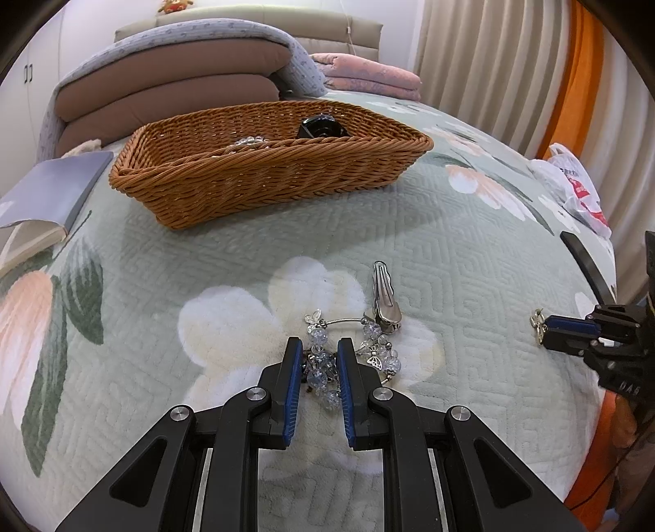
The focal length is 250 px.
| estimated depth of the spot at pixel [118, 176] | 10.8 cm. |
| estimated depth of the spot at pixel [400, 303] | 15.3 cm. |
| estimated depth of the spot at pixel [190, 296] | 13.8 cm. |
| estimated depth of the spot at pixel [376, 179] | 23.3 cm. |
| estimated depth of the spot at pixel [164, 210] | 14.7 cm. |
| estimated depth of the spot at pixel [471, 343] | 13.6 cm. |
